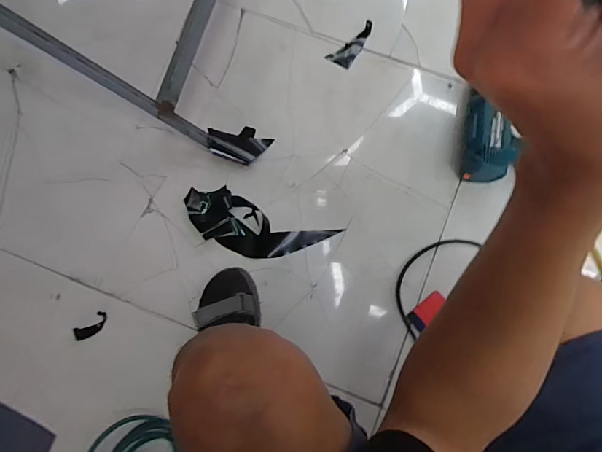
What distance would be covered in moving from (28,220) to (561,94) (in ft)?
2.975

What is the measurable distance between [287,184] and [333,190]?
0.276ft

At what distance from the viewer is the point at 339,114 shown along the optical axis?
2.533 feet

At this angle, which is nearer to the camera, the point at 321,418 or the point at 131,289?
the point at 321,418

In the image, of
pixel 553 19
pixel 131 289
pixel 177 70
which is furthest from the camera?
pixel 131 289

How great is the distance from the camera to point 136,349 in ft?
2.565

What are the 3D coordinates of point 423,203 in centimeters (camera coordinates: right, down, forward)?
(22.3, -4.0, 73.8)

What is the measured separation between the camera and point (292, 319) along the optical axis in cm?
72.2

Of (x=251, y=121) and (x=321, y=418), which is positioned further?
(x=251, y=121)

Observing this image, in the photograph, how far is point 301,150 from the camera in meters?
0.758

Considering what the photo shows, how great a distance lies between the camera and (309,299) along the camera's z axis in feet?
2.358

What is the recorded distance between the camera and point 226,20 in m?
0.788

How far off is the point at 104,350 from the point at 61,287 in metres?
0.136

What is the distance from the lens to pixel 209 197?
73.0 cm

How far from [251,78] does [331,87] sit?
15.5cm

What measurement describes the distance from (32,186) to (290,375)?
73.8 centimetres

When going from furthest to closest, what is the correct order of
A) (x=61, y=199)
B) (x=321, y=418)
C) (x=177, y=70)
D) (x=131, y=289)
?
(x=61, y=199), (x=131, y=289), (x=177, y=70), (x=321, y=418)

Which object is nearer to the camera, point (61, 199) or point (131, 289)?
point (131, 289)

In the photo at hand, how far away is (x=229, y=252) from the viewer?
73.1 cm

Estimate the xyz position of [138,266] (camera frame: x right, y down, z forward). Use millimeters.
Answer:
(-300, 75, 753)

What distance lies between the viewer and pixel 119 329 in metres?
0.745

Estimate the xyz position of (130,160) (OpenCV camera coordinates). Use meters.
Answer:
(-0.334, -0.127, 0.795)

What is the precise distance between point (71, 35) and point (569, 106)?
0.871 meters
